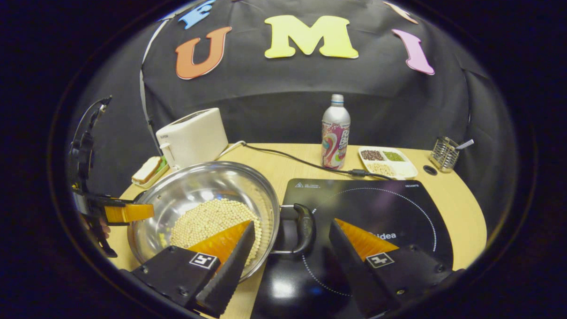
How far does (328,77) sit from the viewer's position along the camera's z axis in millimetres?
486

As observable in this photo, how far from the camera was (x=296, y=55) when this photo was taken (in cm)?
45.6

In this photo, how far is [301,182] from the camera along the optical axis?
280 millimetres

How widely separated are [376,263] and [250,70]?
2.224ft

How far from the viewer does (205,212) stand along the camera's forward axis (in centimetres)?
22.5

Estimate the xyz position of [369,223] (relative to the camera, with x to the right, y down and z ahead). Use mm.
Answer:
(121, 102, 171)

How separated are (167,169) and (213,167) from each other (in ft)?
1.011

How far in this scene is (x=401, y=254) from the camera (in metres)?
0.054

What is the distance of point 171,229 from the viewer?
0.183 meters

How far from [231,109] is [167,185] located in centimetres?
47.4

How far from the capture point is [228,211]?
22.6cm

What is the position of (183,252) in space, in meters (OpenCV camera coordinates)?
(-0.067, 0.067, 0.063)

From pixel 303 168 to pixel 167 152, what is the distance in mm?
367

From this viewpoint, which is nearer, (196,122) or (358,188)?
(358,188)

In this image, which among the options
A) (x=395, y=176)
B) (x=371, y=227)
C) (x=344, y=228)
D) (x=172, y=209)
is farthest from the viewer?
(x=395, y=176)

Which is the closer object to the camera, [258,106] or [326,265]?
[326,265]

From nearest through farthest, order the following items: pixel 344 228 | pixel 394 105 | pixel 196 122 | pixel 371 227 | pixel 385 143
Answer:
pixel 344 228 < pixel 371 227 < pixel 196 122 < pixel 394 105 < pixel 385 143

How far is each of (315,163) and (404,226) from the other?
0.975 feet

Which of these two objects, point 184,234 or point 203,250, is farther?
point 184,234

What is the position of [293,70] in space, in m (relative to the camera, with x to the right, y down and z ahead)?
(0.032, -0.391, 0.492)

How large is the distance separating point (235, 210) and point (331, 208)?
155 mm

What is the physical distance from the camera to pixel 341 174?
352 mm

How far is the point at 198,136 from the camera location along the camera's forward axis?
1.137 ft
